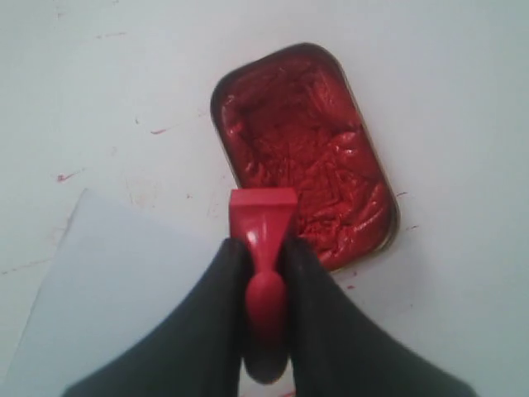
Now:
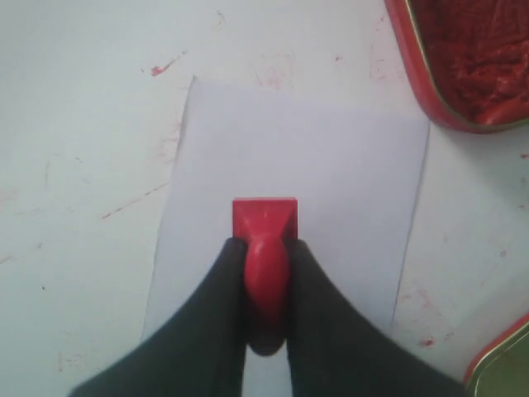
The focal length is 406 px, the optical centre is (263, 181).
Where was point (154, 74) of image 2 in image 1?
[58, 180]
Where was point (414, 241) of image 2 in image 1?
hidden
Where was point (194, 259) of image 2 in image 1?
[58, 316]
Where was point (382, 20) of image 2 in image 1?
[224, 176]
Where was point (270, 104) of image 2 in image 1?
[135, 218]
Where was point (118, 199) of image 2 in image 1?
[14, 263]
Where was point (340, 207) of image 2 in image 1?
[167, 300]
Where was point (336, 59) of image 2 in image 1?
[187, 196]
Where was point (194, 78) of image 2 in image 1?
[86, 189]
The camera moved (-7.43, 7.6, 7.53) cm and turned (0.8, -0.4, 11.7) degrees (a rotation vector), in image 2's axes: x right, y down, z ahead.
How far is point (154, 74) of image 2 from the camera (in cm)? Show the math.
In image 1: (58, 180)
Lens distortion: small
Corrected for the turn = (58, 180) rotated by (-0.8, 0.4, -11.7) degrees = (66, 227)
Disparity in y = 227 - 74 = 153 px
Pixels from centre = 227 - 181 = 46 px
Depth = (focal length · move down - pixels from centre · move ahead) / disparity = (406 · 7.6 - 46 · 7.53) / 153 = (3085.6 - 346.38) / 153 = 2739.22 / 153 = 17.9 cm
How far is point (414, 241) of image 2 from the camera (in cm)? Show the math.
In image 1: hidden, so can't triangulate
Depth ≈ 17.6 cm
